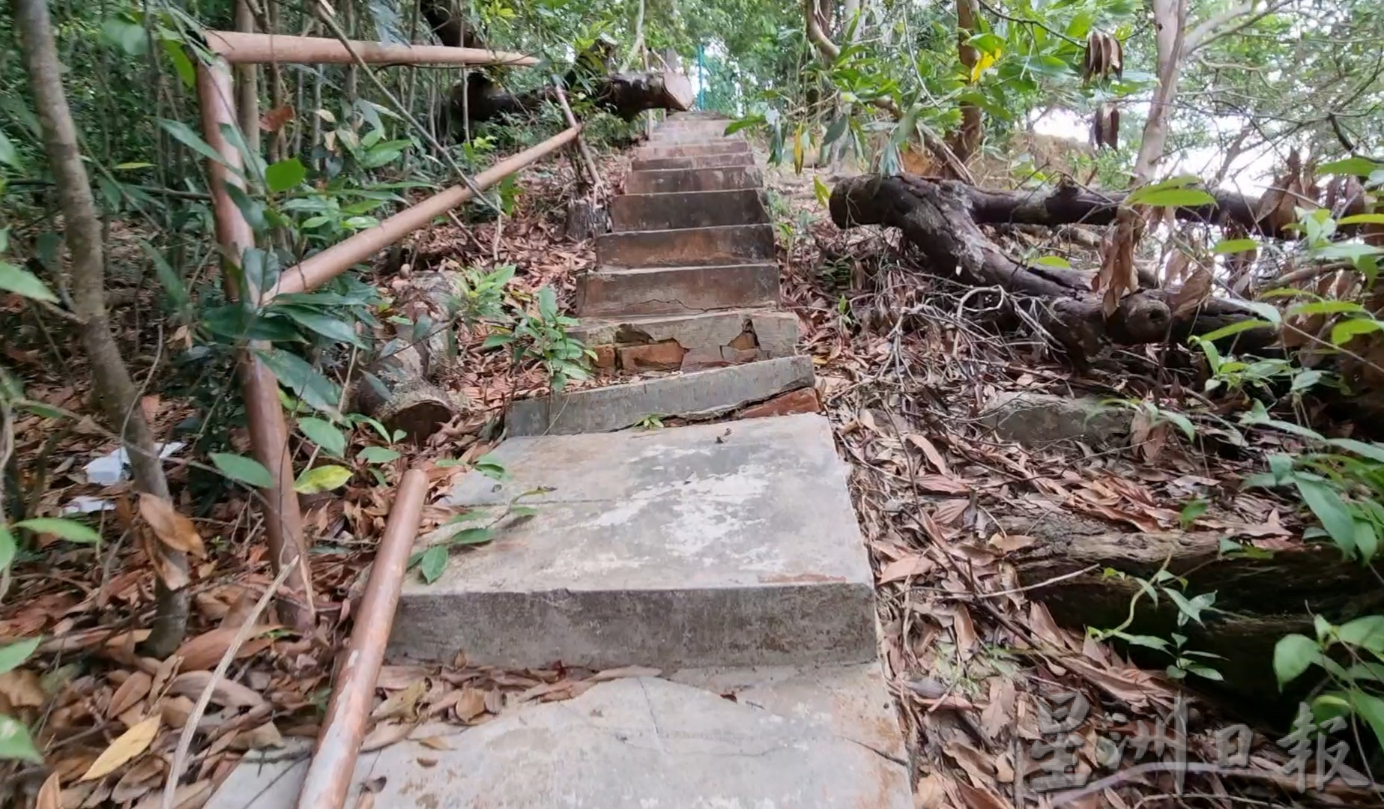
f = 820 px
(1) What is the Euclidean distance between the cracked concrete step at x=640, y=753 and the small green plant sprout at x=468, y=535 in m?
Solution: 0.54 m.
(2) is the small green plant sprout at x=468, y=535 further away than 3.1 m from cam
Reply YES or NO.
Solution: NO.
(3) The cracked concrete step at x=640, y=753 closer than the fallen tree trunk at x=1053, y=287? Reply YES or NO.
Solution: YES.
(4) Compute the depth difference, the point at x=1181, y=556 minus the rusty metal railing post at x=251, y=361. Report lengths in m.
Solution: 0.42 m.
